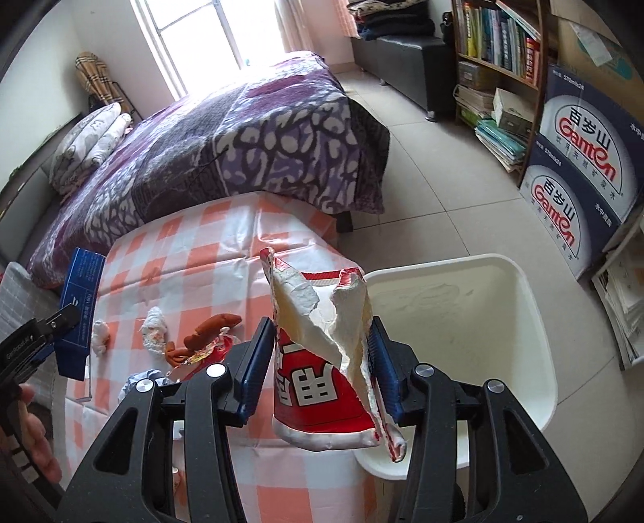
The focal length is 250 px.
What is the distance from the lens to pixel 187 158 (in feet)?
1.426

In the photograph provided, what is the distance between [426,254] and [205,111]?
760 millimetres

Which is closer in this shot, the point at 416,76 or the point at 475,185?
the point at 475,185

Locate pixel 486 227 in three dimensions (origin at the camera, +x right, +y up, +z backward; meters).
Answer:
(0.453, 0.099, -0.575)

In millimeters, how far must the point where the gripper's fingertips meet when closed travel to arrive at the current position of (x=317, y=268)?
176

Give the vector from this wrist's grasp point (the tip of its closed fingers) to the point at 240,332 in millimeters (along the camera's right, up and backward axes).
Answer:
(-95, -44, -140)

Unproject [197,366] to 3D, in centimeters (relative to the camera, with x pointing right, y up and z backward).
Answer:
(-12.8, -10.7, -21.5)

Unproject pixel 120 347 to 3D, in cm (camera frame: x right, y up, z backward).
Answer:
(-33.9, -14.3, -29.5)

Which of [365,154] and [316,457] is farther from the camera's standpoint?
[365,154]

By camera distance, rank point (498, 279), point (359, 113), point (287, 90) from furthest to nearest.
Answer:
point (287, 90) > point (359, 113) > point (498, 279)

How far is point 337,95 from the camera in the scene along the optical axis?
0.426 metres

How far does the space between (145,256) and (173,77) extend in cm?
248.8

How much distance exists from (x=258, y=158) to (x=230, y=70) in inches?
89.82

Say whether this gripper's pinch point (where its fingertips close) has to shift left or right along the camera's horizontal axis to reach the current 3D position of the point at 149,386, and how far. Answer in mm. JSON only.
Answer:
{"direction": "left", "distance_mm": 58}

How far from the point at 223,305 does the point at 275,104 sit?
428 millimetres

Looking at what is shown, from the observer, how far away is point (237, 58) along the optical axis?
1.663 meters

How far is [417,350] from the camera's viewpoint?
0.425 m

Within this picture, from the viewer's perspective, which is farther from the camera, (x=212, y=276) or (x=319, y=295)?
(x=212, y=276)

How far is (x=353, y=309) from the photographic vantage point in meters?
0.101

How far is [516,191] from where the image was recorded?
61.3 cm

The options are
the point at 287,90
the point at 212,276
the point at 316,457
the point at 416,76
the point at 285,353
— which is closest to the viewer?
the point at 285,353

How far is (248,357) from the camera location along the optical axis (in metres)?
0.084

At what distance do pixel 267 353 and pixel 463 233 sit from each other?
63.9 cm

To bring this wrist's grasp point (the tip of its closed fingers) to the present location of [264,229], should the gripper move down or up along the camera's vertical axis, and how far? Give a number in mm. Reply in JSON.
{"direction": "up", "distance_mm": 88}

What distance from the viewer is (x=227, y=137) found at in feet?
1.389

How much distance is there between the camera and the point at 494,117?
1.963ft

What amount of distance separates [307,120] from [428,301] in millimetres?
370
